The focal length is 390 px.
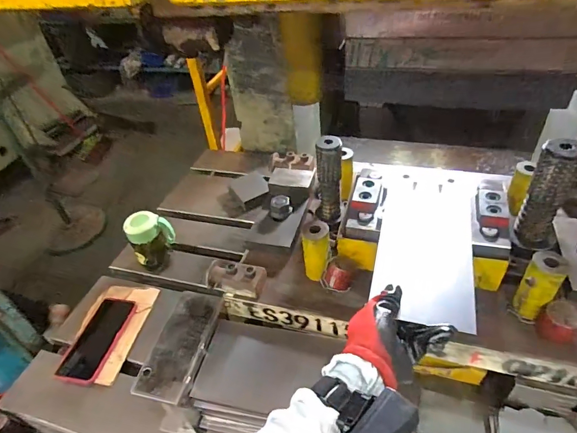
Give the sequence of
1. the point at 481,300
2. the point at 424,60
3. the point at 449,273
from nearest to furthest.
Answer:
the point at 424,60, the point at 449,273, the point at 481,300

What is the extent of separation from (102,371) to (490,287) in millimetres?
642

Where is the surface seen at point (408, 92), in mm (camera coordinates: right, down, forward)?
(133, -136, 430)

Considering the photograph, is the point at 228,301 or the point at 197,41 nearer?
the point at 197,41

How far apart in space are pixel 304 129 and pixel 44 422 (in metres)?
0.97

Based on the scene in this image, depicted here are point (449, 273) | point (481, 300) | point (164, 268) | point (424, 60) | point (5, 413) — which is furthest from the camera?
point (164, 268)

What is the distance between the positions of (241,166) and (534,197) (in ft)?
2.72

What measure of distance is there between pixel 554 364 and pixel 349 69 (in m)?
0.44

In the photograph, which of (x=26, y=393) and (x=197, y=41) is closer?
(x=197, y=41)

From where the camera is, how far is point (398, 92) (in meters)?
0.43

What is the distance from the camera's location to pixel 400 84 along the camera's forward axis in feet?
1.40

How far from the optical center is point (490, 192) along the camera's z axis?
58.1cm

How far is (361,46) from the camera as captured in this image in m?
0.40

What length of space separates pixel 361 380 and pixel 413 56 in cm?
32.0

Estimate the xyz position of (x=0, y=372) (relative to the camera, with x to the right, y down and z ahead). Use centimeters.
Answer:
(-69.3, 37.7, 94.0)

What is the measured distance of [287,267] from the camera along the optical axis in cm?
64.1

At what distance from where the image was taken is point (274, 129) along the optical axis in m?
1.09

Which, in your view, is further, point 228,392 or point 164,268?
point 164,268

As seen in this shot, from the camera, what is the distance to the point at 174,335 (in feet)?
1.87

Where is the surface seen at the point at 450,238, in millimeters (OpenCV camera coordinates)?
(227, 31, 547)

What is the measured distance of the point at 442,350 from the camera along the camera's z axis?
0.54 m

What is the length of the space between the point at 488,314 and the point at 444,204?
6.67 inches

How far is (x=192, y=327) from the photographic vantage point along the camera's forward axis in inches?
23.15
